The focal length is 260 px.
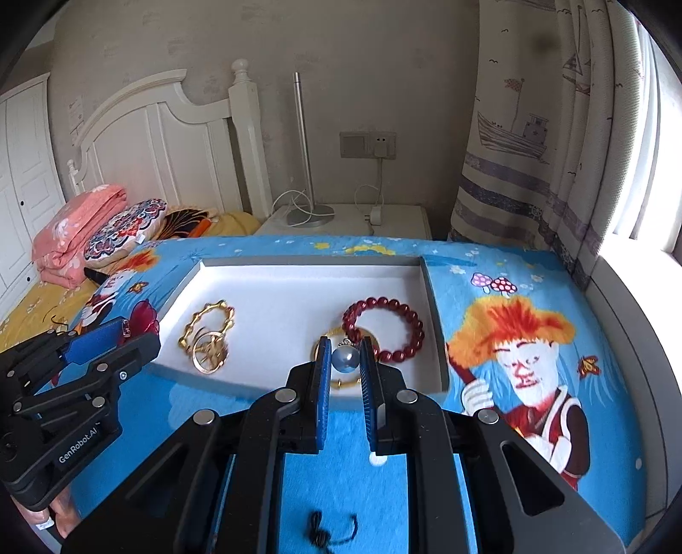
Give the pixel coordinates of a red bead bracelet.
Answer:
(383, 330)

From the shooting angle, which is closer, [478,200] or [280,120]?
[478,200]

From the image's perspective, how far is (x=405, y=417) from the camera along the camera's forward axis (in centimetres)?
6.6

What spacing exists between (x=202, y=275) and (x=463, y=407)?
33.6 cm

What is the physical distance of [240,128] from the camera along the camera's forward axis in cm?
69.2

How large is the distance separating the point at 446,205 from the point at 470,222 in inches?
12.82

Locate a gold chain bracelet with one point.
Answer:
(208, 326)

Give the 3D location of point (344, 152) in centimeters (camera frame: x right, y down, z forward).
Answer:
(0.6, -41.2, 77.0)

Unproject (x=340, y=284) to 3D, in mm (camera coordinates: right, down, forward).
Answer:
(-3, 4, 303)

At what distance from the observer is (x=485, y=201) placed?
1.560 feet

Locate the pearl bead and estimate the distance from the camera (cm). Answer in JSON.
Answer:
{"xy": [345, 359], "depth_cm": 11.5}

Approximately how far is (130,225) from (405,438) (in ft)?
2.976

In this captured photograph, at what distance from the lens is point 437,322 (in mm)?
215

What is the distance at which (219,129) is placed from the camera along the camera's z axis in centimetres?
72.0

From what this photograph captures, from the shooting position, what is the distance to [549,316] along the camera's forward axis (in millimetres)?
236

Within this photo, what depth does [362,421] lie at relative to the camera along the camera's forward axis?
0.588 feet

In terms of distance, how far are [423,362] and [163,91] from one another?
1.162 metres

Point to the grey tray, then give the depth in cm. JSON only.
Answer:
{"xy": [298, 262], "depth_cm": 31.0}

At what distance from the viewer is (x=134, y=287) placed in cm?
32.8

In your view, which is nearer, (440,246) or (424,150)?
(440,246)

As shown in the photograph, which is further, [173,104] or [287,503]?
[173,104]
